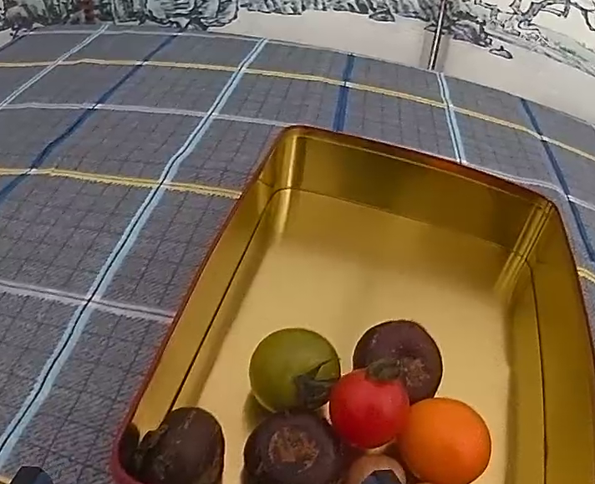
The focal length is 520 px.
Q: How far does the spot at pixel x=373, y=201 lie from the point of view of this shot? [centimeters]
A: About 33cm
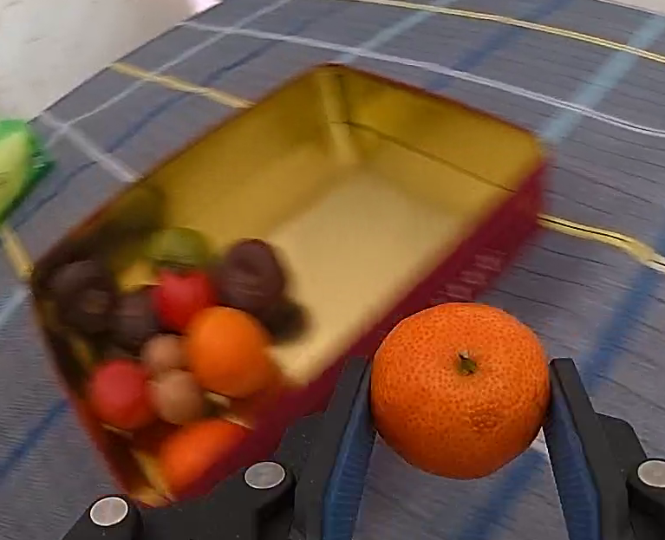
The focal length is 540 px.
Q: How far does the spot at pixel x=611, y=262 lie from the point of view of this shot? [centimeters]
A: About 23cm
